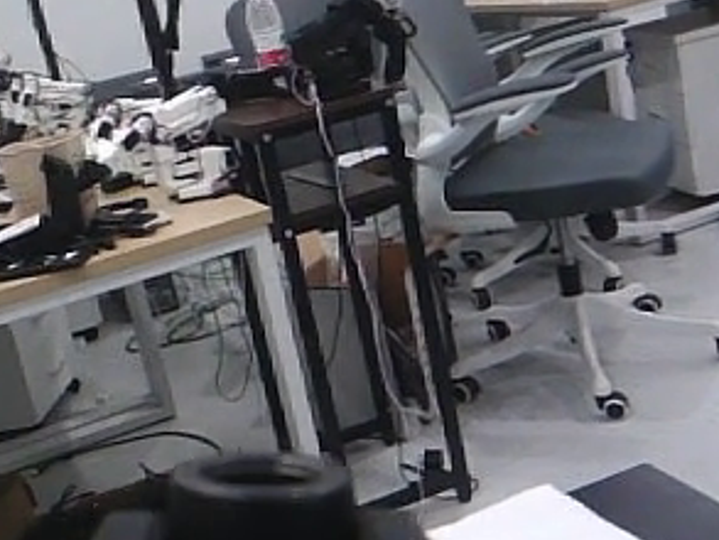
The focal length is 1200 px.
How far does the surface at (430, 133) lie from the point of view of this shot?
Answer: 103.9 in
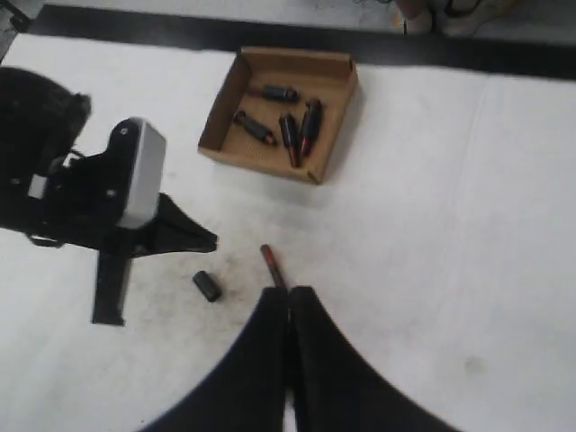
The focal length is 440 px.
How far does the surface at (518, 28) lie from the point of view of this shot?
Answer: 52.9 in
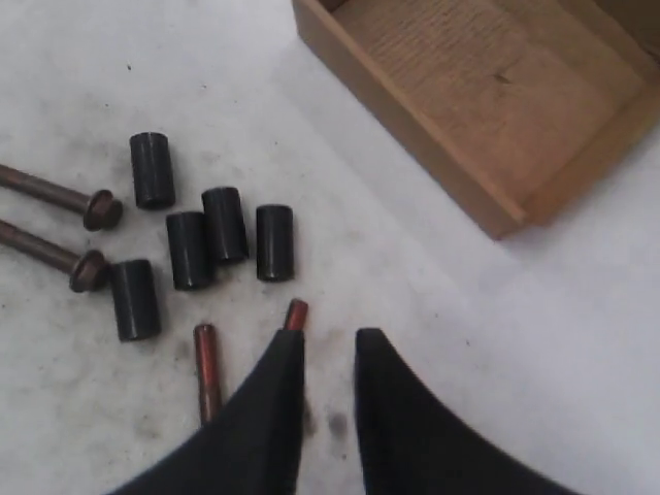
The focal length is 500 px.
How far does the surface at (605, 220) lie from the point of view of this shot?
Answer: 9.5 in
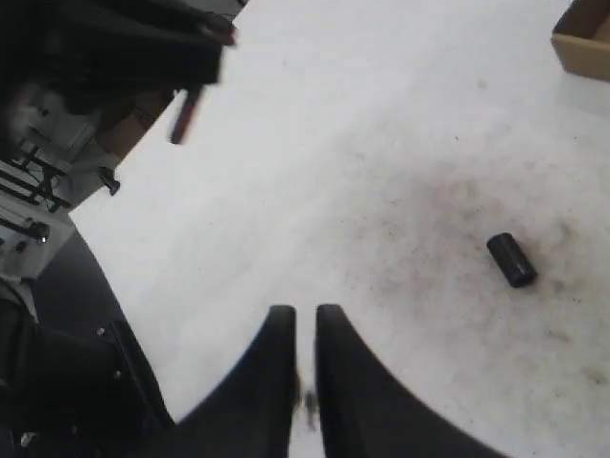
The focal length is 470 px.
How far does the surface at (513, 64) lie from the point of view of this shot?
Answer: 15.3 in
